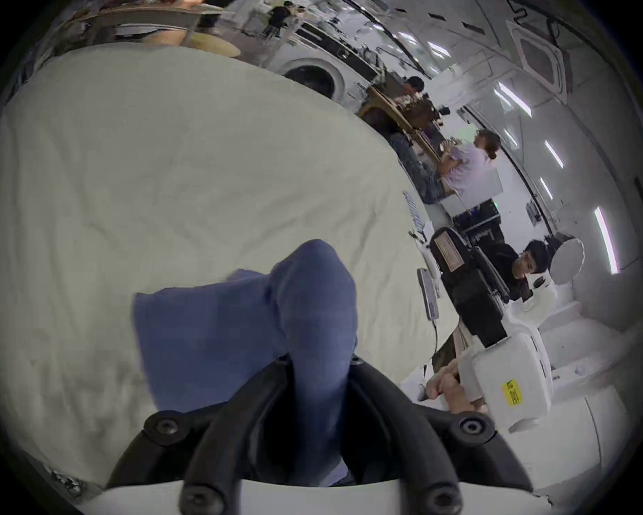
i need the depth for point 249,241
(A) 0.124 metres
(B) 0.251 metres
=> B
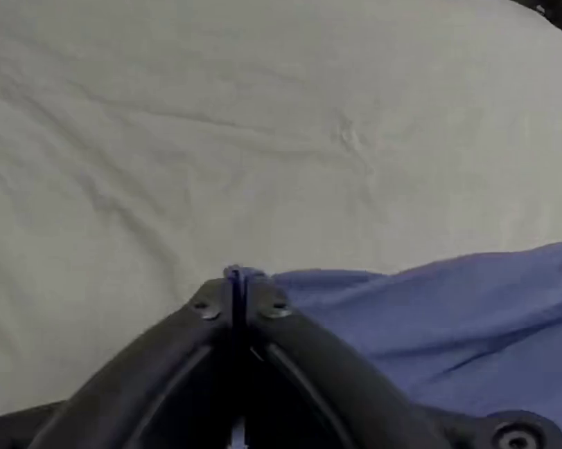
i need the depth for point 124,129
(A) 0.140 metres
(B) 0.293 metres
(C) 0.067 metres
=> B
